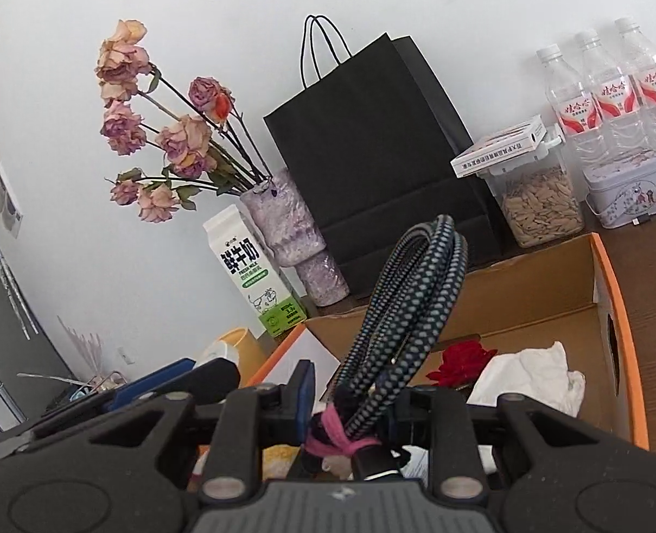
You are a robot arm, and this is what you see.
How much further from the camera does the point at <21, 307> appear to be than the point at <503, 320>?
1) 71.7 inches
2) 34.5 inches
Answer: 1
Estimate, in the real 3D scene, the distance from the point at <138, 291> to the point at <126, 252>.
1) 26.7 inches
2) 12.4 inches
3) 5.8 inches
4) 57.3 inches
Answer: 3
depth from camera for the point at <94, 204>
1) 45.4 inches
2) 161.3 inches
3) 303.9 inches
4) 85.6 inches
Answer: 1
